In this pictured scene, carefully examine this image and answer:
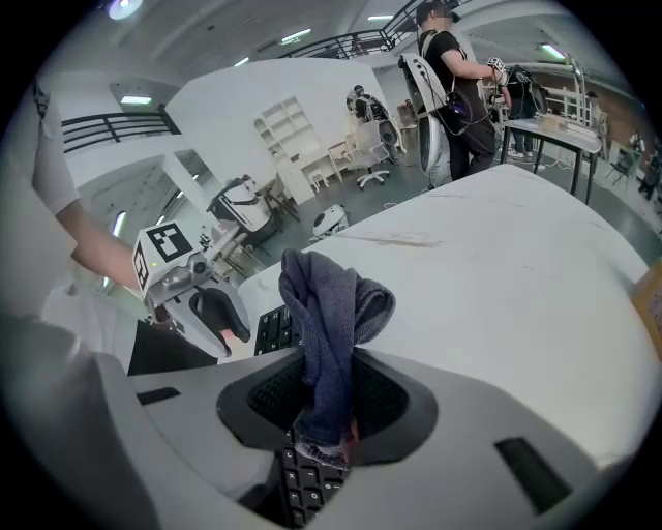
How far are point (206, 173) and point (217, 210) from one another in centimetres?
140.7

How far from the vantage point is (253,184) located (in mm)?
2536

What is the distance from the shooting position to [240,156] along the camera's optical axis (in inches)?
90.99

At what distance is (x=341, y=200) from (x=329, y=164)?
1117 mm

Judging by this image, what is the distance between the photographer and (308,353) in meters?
0.09

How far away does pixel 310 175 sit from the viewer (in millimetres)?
2727

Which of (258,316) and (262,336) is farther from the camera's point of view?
(258,316)

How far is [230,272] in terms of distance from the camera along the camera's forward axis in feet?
7.68

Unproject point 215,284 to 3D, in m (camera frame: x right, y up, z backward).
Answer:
(-0.176, -0.023, -0.204)

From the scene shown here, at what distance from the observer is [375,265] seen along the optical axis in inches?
7.65

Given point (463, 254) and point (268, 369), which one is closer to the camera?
point (268, 369)

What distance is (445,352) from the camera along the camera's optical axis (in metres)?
0.10

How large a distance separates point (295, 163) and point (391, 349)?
3.18m

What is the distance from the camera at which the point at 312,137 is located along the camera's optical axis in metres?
2.38

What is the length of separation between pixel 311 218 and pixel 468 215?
2215 mm

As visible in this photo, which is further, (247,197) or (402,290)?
(247,197)

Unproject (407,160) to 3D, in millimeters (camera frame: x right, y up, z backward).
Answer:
(1325, 1895, -2248)
